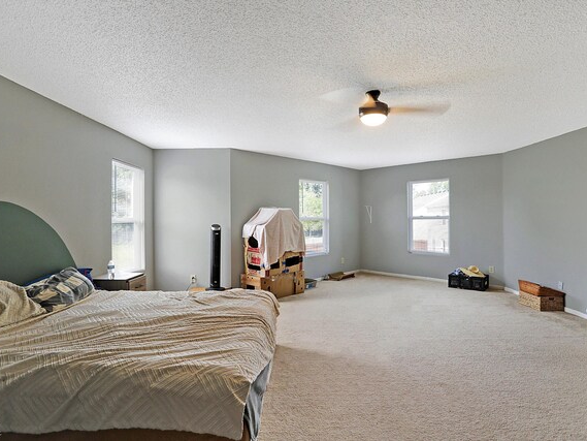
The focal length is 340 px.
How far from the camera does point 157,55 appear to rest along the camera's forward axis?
2362 millimetres

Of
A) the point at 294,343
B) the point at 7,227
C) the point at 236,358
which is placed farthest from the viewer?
the point at 294,343

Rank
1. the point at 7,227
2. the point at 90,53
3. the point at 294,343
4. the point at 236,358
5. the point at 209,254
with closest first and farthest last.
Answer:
the point at 236,358 → the point at 90,53 → the point at 7,227 → the point at 294,343 → the point at 209,254

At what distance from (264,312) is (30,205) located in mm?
2294

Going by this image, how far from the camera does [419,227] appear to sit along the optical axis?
698 cm

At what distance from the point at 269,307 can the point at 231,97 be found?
6.34 ft

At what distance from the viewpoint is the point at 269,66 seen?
252cm

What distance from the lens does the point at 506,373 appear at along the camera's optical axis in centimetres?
270

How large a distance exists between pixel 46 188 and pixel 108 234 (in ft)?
3.76

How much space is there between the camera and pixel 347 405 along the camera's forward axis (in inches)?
89.9

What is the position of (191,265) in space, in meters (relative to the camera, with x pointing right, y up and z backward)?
(-1.61, -0.72, -5.39)

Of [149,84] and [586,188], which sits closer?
[149,84]

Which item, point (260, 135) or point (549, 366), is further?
point (260, 135)

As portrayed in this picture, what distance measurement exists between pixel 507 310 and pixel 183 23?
4.94 meters

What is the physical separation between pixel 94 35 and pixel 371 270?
6.66 meters

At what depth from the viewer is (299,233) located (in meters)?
5.63

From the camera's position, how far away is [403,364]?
2902 mm

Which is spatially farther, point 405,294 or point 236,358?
point 405,294

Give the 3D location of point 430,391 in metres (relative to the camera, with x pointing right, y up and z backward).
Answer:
(0.99, -1.24, -2.44)

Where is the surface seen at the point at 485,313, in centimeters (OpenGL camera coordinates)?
(251, -122, -441)

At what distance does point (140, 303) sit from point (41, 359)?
1063mm

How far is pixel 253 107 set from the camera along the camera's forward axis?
3470 mm

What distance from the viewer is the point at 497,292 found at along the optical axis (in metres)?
5.59
